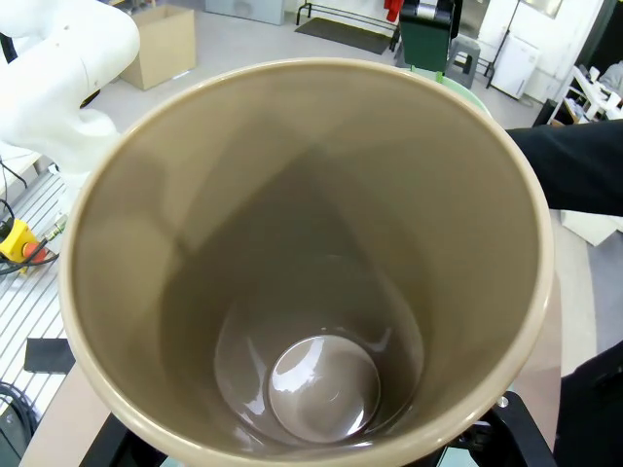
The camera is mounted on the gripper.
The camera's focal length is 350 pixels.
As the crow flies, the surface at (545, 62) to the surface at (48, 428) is 12.7 feet.
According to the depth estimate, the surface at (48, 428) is 0.9 feet from the camera.
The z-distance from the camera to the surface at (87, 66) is 1.1 feet.
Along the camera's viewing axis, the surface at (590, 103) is 6.2 feet out.
